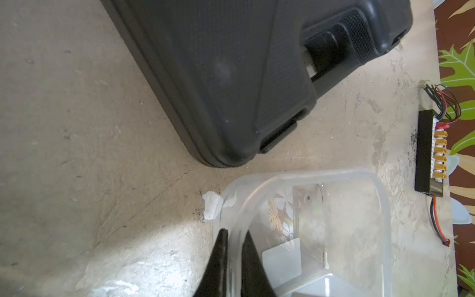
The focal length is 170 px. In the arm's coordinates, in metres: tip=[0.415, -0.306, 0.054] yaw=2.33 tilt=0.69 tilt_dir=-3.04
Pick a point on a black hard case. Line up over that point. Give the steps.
Black hard case: at (216, 53)
Spot straight below the gripper: (213, 217)
Gap right in the picture ≈ -0.022 m
Gap up in the picture ≈ 0.084 m
Picture right, in the arm's axes = (cos(yaw), sin(yaw)) = (cos(2.33), sin(2.33)) = (-0.688, 0.725)
Picture up, in the arm's axes = (-sin(yaw), cos(yaw)) = (-0.725, -0.688)
Move = gap right × picture right + gap up × picture up = -0.022 × (-0.688, 0.725) + 0.084 × (-0.725, -0.688) = (-0.046, -0.074) m
Target = tip + move = (0.415, -0.306) + (-0.046, -0.074) = (0.369, -0.380) m
Length of the move = √((-0.046)² + (-0.074)²) = 0.087 m
Lined up before moving (within 0.02 m)? 0.087 ≥ 0.02, so no
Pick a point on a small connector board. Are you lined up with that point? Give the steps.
Small connector board: at (431, 158)
Spot straight below the gripper: (213, 217)
Gap right in the picture ≈ 0.387 m
Gap up in the picture ≈ 0.041 m
Picture right, in the arm's axes = (cos(yaw), sin(yaw)) = (cos(2.33), sin(2.33)) = (-0.688, 0.725)
Picture up, in the arm's axes = (-sin(yaw), cos(yaw)) = (-0.725, -0.688)
Move = gap right × picture right + gap up × picture up = 0.387 × (-0.688, 0.725) + 0.041 × (-0.725, -0.688) = (-0.296, 0.252) m
Target = tip + move = (0.415, -0.306) + (-0.296, 0.252) = (0.119, -0.054) m
Length of the move = √((-0.296)² + 0.252²) = 0.389 m
Lined up (within 0.02 m)? 0.389 ≥ 0.02, so no
